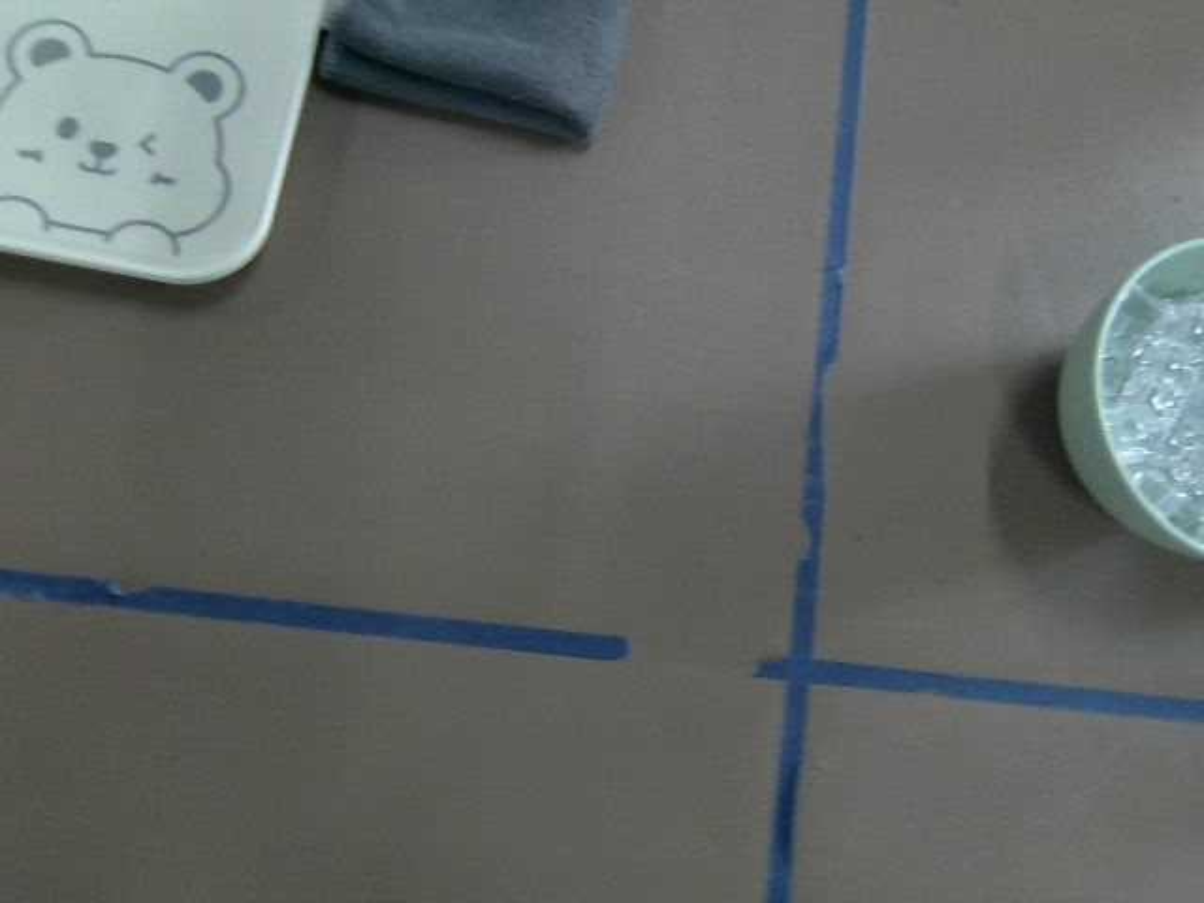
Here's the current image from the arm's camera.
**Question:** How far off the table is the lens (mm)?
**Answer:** 352

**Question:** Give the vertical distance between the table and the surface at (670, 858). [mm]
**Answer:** 0

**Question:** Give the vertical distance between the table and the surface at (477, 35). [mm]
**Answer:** 17

